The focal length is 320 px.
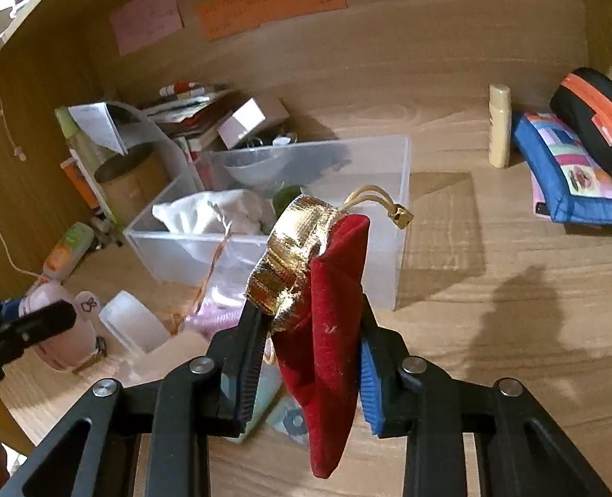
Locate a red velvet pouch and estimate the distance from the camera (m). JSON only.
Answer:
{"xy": [329, 348], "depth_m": 0.089}

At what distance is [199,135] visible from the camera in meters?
0.384

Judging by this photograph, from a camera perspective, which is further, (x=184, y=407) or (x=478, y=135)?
(x=478, y=135)

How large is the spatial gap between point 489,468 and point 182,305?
0.983ft

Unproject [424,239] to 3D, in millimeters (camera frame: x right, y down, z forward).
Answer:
(112, -8, 293)

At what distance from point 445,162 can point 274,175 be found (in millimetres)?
219

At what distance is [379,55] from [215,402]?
401 millimetres

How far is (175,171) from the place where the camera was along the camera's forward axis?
41.3cm

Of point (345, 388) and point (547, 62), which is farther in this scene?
point (547, 62)

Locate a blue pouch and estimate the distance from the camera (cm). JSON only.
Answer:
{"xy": [576, 170], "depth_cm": 20.9}

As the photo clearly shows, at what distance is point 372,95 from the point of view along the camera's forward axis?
380mm

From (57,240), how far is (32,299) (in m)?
0.349

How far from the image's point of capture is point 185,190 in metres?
0.361

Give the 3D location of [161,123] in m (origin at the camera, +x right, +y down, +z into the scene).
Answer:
(-0.181, -0.153, 0.356)

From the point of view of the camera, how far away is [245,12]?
1.116 feet

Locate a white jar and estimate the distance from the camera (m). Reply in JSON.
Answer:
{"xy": [133, 322], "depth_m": 0.220}

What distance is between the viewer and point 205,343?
7.85 inches

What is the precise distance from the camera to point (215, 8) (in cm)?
34.2

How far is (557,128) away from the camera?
0.840 ft

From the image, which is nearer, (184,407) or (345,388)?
(184,407)

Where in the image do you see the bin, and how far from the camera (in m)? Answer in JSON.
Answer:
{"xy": [392, 243], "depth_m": 0.195}
